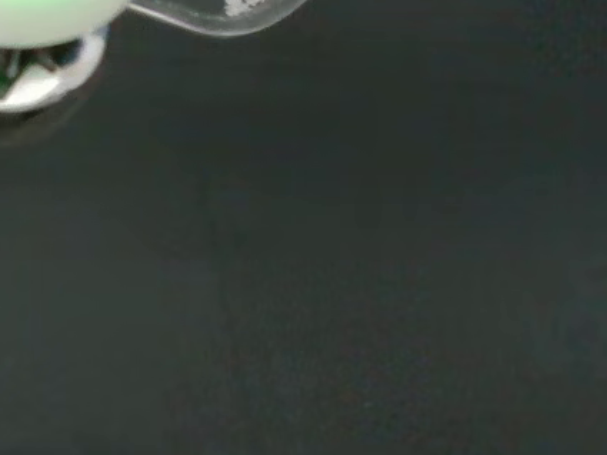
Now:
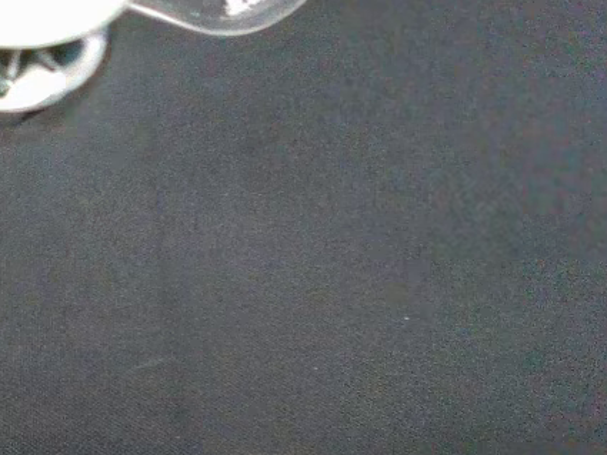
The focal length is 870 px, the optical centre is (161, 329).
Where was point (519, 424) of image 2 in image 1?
[436, 451]
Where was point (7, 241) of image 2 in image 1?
[167, 362]
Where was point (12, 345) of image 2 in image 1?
[176, 412]
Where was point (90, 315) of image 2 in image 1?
[212, 398]
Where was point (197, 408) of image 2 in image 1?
[271, 442]
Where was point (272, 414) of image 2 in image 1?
[309, 445]
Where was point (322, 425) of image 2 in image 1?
[334, 450]
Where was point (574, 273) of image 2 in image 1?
[461, 377]
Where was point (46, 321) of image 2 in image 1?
[191, 400]
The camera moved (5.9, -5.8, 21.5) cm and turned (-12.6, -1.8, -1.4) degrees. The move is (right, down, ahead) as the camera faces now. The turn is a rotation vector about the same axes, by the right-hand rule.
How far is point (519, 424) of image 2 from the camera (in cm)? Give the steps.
Match in image 1: (436, 451)
Lens distortion: small
With the camera's turn undone = (436, 451) rotated by (12.6, 1.8, 1.4) degrees = (464, 266)
Shift in y = 266 - 424 = -158 px
Pixels from centre = 266 - 329 = -63 px
Depth = (focal length · move down - pixels from centre · move ahead) / shift = (870 · (-5.8) - (-63) · 21.5) / (-158) = (-5046 - (-1354.5)) / (-158) = -3691.5 / (-158) = 23.4 cm
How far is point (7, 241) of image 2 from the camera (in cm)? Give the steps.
Match in image 1: (167, 362)
Lens distortion: small
With the camera's turn undone = (167, 362) rotated by (12.6, 1.8, 1.4) degrees = (196, 169)
Shift in x = 196 - 7 = 189 px
Pixels from centre = 196 - 161 = 35 px
Depth = (focal length · move right - pixels from centre · move ahead) / shift = (870 · 5.9 - 35 · 21.5) / 189 = (5133 - 752.5) / 189 = 4380.5 / 189 = 23.2 cm
